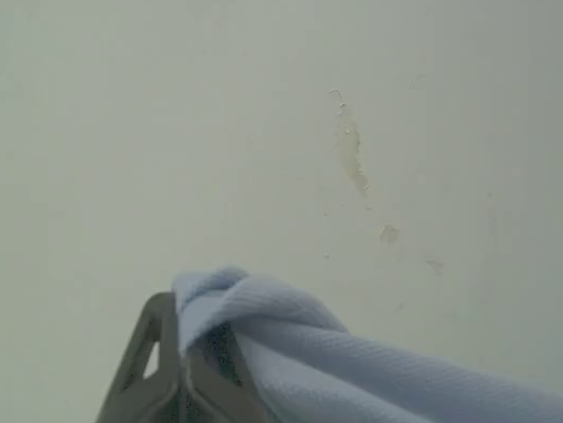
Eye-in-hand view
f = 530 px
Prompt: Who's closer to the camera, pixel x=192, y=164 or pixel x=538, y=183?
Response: Pixel x=192, y=164.

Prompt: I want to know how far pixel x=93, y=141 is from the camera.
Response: Approx. 415 mm.

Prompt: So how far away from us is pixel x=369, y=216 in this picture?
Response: Approx. 471 mm.

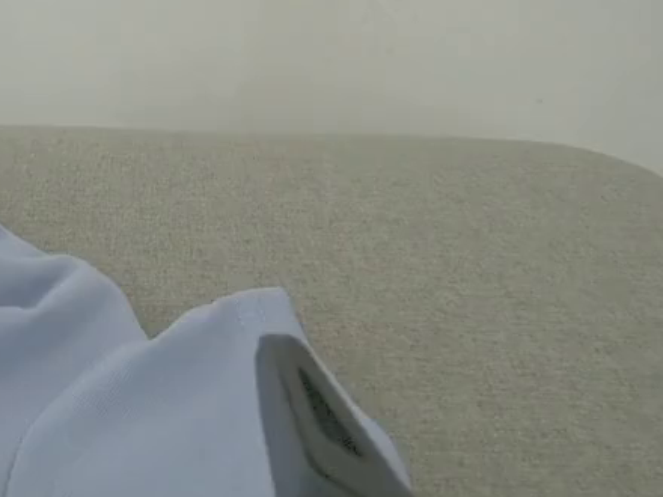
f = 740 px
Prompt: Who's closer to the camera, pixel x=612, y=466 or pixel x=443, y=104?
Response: Pixel x=612, y=466.

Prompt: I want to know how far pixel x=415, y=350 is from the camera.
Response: Approx. 284 mm.

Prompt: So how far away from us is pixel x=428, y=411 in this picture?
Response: Approx. 260 mm.

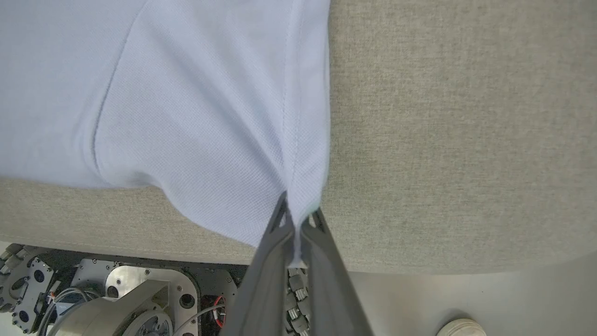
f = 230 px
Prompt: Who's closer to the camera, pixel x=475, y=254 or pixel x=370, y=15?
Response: Pixel x=370, y=15.

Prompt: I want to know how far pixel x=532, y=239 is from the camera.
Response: Approx. 148 mm.

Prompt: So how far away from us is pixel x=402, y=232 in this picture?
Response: Approx. 148 mm.

